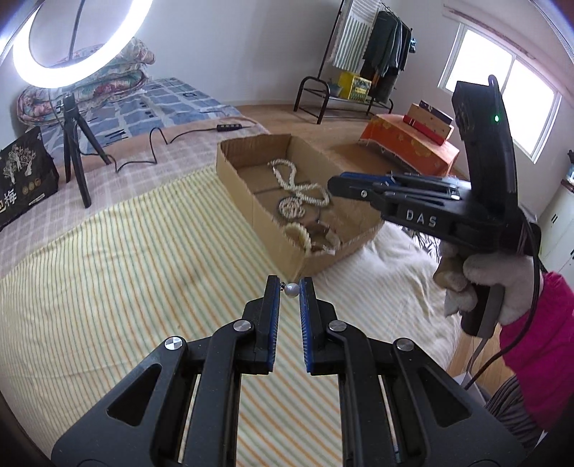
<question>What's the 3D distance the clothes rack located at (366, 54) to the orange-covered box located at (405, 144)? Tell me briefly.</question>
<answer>Around 1.14 meters, point to point.</answer>
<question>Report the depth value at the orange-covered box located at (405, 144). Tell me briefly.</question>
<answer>1.35 meters from the camera.</answer>
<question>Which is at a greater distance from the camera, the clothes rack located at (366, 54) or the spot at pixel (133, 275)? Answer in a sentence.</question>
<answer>The clothes rack located at (366, 54) lies farther out.</answer>
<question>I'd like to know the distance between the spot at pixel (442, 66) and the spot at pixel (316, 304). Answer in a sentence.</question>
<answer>It comes to 3.52 meters.</answer>
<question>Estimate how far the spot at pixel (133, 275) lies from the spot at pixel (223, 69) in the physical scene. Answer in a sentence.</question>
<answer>My estimate is 1.75 meters.</answer>
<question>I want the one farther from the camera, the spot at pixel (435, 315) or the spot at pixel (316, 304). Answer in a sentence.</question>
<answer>The spot at pixel (435, 315), it's more distant.</answer>
